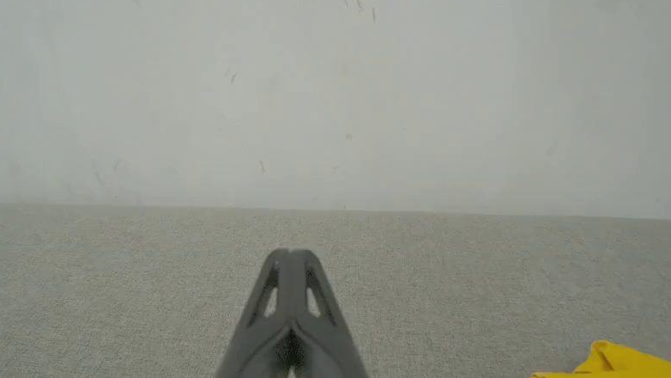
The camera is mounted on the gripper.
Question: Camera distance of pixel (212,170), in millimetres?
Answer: 642 millimetres

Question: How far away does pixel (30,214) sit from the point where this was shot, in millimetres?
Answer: 442 millimetres

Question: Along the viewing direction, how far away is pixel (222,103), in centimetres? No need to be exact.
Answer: 59 centimetres

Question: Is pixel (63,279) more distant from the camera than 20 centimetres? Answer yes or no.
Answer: yes

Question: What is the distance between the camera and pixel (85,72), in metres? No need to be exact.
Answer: 0.57 metres

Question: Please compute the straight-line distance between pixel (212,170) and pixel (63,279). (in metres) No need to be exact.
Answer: 0.32 metres

